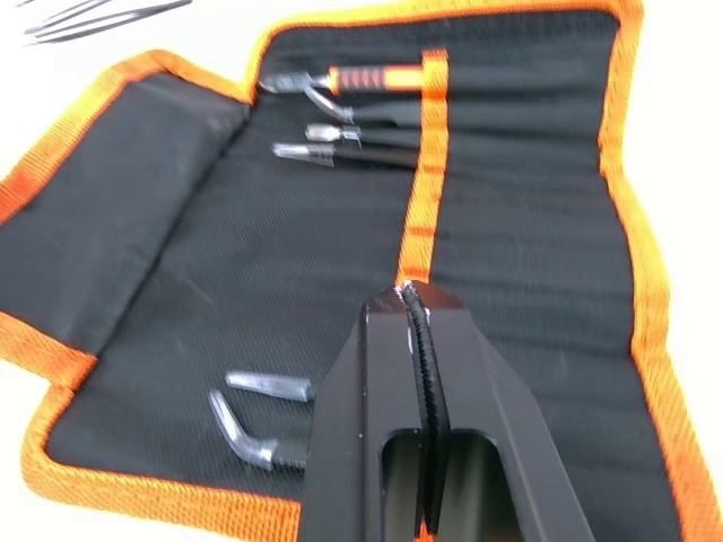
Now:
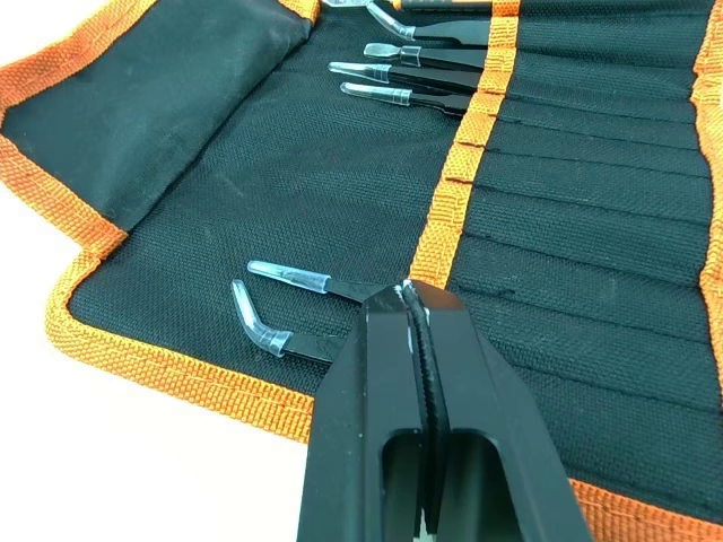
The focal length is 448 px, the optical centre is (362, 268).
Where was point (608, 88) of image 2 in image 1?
[531, 163]
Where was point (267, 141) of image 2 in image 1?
[222, 233]
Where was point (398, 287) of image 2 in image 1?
on the gripper
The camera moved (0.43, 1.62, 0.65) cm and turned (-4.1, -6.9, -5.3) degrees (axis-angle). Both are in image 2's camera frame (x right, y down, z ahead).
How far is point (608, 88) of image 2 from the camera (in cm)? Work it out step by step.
Same point in image 1: (531, 163)
Lens distortion: small
Corrected for the turn = (531, 163) rotated by (4.1, 6.9, 5.3) degrees = (611, 142)
Parallax in y = 142 - 88 = 54 px
Pixels from centre = 142 - 268 = -126 px
Depth = (focal length * move down - pixels from centre * move ahead) / parallax = (448 * 1.62 - (-126) * 0.65) / 54 = (725.76 - (-81.9)) / 54 = 807.66 / 54 = 15.0 cm
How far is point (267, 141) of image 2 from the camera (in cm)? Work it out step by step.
Same point in image 1: (222, 233)
Lens distortion: small
Corrected for the turn = (222, 233) rotated by (4.1, 6.9, 5.3) degrees = (283, 192)
Parallax in y = 192 - 141 = 51 px
Pixels from centre = 192 - 268 = -76 px
Depth = (focal length * move down - pixels from centre * move ahead) / parallax = (448 * 1.62 - (-76) * 0.65) / 51 = (725.76 - (-49.4)) / 51 = 775.16 / 51 = 15.2 cm
